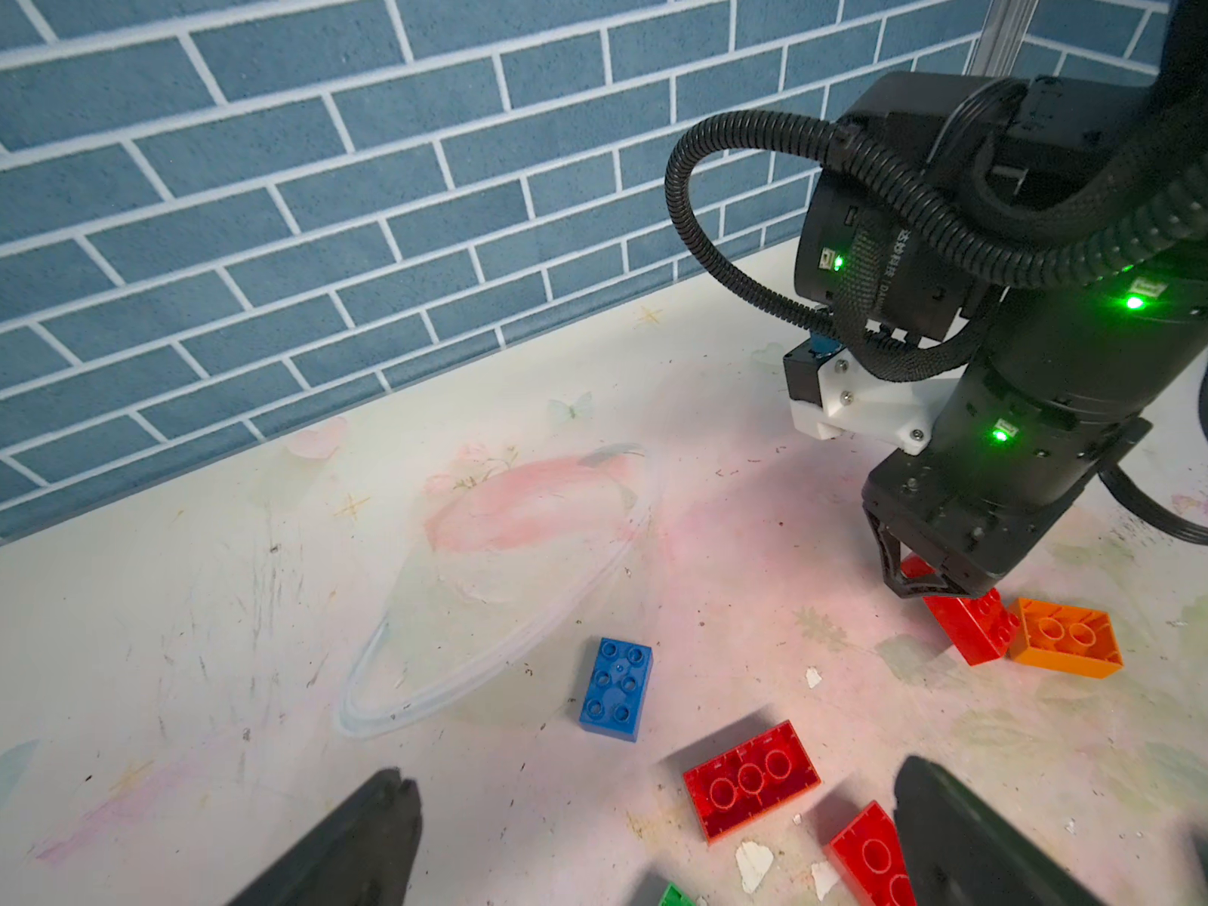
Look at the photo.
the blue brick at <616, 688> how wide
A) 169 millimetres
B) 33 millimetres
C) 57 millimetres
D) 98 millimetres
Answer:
B
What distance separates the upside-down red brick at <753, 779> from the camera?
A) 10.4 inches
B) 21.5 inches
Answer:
A
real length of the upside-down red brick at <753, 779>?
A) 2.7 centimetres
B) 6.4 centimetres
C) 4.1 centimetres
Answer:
B
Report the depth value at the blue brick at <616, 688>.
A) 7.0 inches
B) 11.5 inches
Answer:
B
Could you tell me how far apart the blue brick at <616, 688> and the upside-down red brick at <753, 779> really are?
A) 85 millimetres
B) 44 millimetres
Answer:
A
